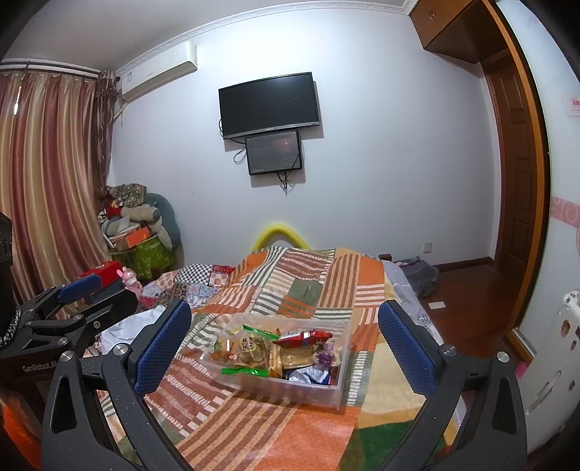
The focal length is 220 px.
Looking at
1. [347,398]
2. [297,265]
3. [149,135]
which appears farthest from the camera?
[149,135]

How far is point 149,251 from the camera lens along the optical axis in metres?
1.540

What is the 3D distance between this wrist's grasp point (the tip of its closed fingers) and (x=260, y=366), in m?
0.254

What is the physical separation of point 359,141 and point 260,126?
726 millimetres

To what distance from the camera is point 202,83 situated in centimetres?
145.3

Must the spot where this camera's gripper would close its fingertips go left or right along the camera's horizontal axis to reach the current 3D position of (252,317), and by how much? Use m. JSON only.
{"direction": "left", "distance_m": 0.069}

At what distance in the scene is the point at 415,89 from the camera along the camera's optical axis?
4.123 ft

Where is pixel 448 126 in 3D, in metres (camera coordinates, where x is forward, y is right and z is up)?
(1.296, 1.371, 0.947)

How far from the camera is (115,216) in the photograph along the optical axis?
1602 mm

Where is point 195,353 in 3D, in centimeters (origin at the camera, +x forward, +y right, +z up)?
(44.5, -20.3, -26.1)

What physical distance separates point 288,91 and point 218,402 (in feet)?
5.669

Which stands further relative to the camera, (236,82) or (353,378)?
(236,82)

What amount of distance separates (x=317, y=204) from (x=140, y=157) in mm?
1689

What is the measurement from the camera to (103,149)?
5.014ft

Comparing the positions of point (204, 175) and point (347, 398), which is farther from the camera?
point (204, 175)

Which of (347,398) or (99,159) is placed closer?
(347,398)

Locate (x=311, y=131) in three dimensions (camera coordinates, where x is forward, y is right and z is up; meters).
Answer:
(1.497, 0.205, 0.799)

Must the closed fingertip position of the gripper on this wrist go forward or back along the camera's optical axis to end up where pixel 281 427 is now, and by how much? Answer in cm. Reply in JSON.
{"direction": "forward", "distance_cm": 12.5}

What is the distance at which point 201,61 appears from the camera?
54.53 inches

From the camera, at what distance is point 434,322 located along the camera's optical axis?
3.696 ft

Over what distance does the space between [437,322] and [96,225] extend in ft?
8.823

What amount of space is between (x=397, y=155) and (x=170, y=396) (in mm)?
1842

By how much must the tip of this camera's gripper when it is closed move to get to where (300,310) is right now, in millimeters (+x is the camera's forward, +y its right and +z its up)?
(581, 55, -193)

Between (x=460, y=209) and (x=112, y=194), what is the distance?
10.433 ft

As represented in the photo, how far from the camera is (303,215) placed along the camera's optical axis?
1700 millimetres

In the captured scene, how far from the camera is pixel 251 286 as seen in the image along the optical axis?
2.505 feet

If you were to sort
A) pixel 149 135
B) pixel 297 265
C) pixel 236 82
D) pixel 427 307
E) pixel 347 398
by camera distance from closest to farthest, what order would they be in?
1. pixel 347 398
2. pixel 297 265
3. pixel 427 307
4. pixel 236 82
5. pixel 149 135
